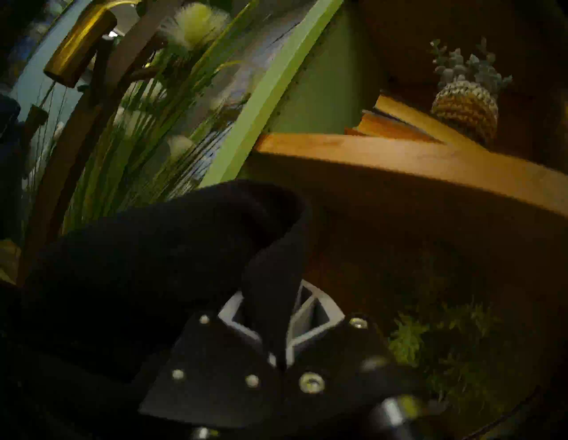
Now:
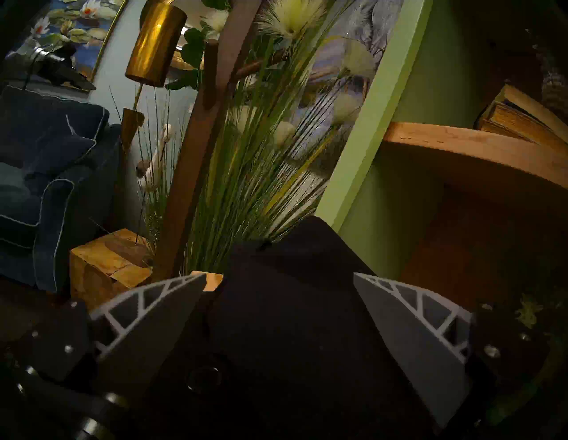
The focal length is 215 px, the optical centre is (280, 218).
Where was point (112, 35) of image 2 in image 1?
[50, 31]
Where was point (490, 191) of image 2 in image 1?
[363, 211]
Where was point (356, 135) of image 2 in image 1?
[227, 144]
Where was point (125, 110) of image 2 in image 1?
[33, 107]
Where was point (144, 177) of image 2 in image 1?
[27, 178]
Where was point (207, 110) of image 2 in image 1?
[91, 109]
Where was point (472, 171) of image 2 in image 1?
[337, 186]
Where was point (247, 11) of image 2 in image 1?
[156, 18]
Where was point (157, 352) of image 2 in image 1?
on the gripper
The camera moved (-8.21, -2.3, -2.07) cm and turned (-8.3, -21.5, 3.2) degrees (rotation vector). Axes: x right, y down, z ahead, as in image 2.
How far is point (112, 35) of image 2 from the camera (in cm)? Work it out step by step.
Same point in image 1: (50, 31)
Lens distortion: too large to triangulate
Estimated depth ≈ 109.5 cm
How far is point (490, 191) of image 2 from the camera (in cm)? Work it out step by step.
Same point in image 1: (363, 211)
Lens distortion: too large to triangulate
Estimated depth ≈ 27.3 cm
